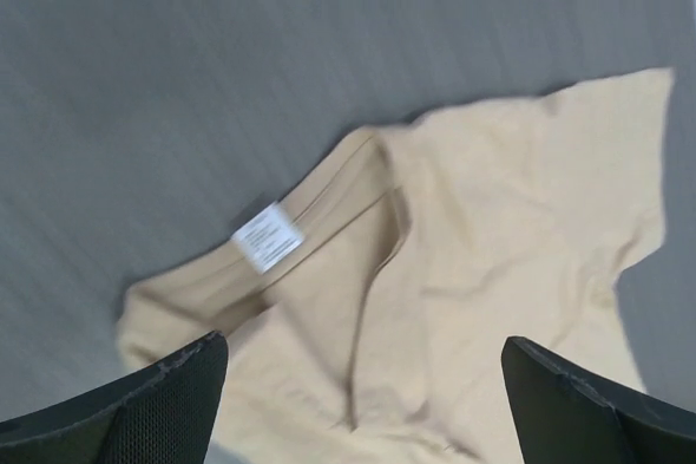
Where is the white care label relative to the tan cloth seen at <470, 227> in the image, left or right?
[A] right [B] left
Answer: B
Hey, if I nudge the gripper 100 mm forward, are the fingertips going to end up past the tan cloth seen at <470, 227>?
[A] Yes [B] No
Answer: B
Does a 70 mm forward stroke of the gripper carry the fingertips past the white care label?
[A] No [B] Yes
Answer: A
